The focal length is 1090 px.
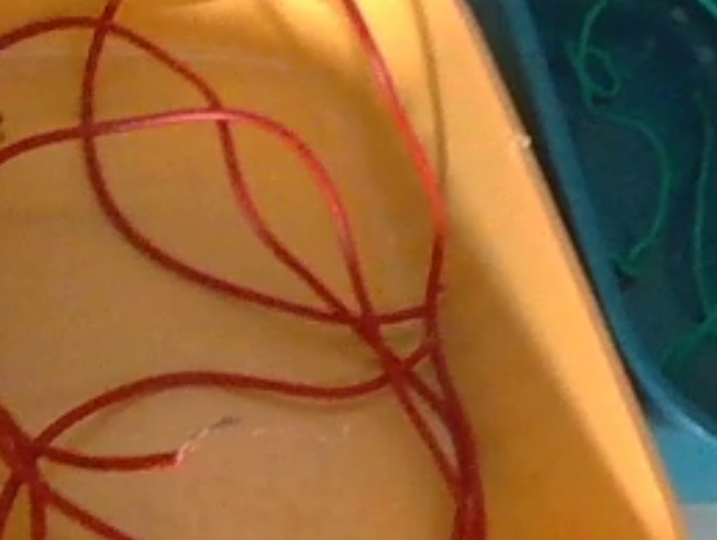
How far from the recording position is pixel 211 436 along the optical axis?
28.9cm

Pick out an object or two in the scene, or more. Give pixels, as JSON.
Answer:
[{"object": "red cable", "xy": [460, 530]}]

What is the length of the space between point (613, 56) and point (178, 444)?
0.814 ft

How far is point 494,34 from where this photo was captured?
0.340 m

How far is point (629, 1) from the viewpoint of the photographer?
1.474ft

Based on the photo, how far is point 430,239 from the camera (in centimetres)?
33.4

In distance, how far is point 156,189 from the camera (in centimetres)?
32.1

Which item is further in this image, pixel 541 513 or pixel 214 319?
pixel 214 319

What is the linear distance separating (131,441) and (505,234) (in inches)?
4.49

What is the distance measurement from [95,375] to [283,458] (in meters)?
0.053

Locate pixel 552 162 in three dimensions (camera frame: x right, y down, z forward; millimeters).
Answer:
(55, -30, 301)

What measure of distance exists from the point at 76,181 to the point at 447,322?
0.114 meters

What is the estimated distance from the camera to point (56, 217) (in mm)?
305

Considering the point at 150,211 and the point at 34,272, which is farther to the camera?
the point at 150,211

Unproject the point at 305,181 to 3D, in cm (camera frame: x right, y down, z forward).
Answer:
(-1.6, -2.8, 34.2)

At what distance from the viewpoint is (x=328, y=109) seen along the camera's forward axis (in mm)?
357

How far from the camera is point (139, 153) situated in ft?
1.068

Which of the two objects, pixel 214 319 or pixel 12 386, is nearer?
pixel 12 386
